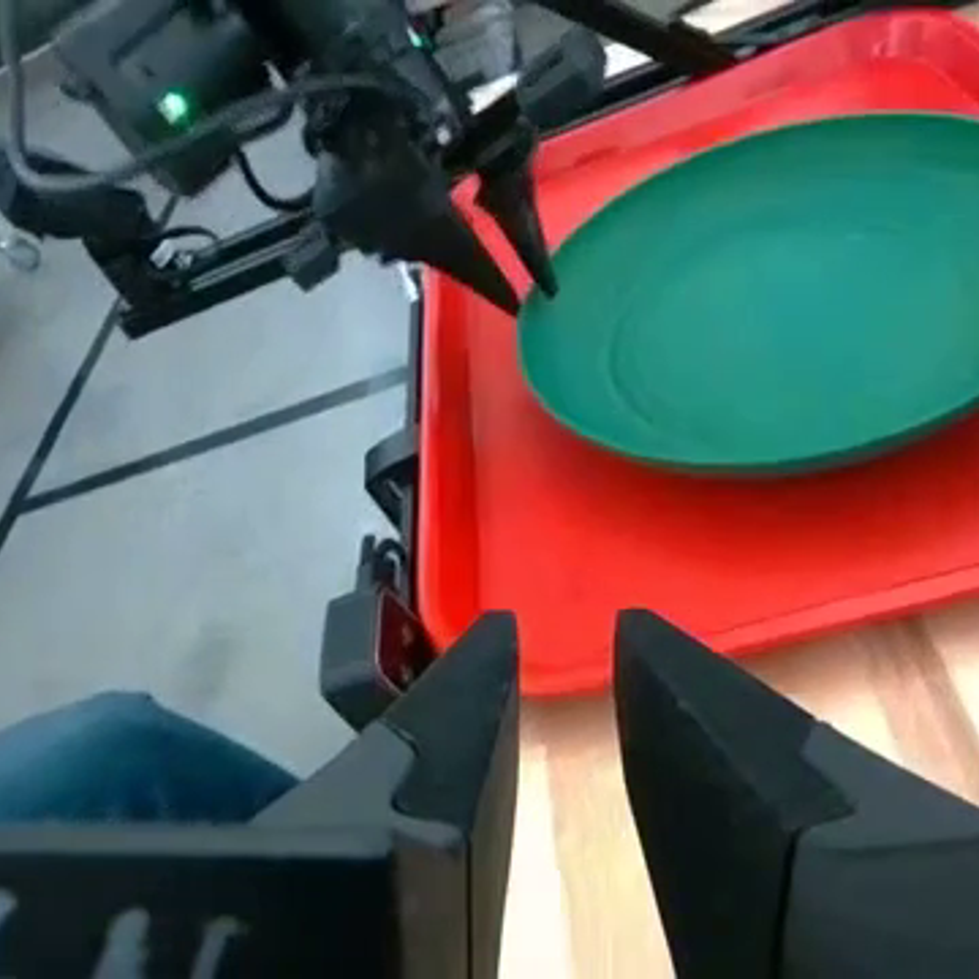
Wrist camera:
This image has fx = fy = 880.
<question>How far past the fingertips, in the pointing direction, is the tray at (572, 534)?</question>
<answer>10.4 inches or so.</answer>
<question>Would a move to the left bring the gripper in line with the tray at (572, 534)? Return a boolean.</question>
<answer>false</answer>
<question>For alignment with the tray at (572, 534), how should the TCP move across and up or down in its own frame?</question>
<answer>Move 1.3 inches right and 3.9 inches down.</answer>
